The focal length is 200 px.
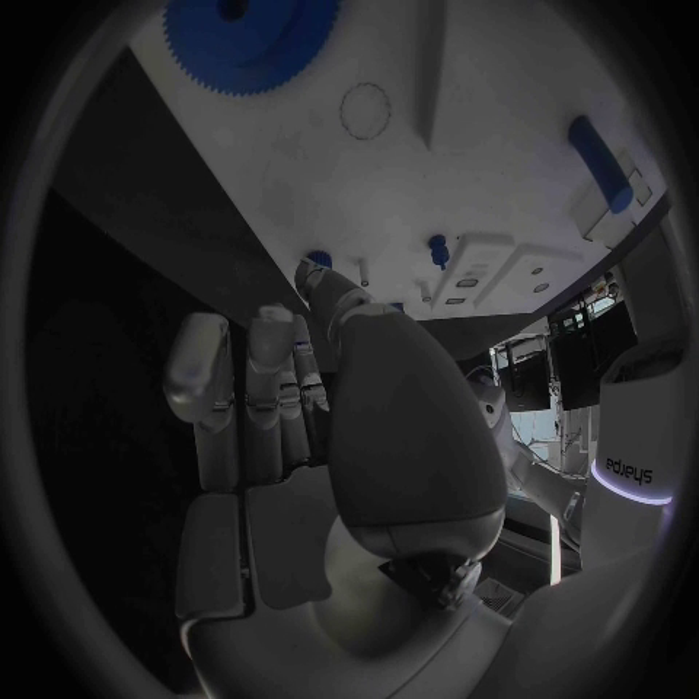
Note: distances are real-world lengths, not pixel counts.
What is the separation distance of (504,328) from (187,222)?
536 millimetres

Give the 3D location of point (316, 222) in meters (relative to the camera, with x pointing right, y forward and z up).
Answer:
(-0.020, 0.124, 0.071)

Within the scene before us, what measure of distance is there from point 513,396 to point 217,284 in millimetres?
1961

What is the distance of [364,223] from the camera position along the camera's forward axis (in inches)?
5.02

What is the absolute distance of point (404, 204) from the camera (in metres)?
0.112

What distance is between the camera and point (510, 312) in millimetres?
259

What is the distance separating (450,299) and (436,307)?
26 mm

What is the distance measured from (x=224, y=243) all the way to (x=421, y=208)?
0.502ft

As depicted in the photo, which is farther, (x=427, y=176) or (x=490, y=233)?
(x=490, y=233)

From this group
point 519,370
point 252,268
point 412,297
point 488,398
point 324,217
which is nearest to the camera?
point 324,217

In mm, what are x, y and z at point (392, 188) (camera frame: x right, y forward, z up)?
(29, 102, 78)

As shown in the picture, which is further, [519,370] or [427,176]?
[519,370]

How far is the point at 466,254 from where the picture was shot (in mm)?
140

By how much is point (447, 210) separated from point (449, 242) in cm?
3.3

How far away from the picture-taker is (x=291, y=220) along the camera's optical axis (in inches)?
4.77

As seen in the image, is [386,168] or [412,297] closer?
[386,168]

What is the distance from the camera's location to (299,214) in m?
0.117

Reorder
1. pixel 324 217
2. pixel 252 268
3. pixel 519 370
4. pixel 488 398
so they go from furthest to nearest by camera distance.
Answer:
pixel 519 370 > pixel 488 398 > pixel 252 268 > pixel 324 217

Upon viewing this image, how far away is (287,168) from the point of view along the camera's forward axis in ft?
0.285

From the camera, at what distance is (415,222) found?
0.411 feet

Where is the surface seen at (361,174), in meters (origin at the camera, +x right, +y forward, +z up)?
(0.009, 0.094, 0.079)

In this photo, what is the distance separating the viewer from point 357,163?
8.8 cm

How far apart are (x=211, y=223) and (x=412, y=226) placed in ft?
0.492
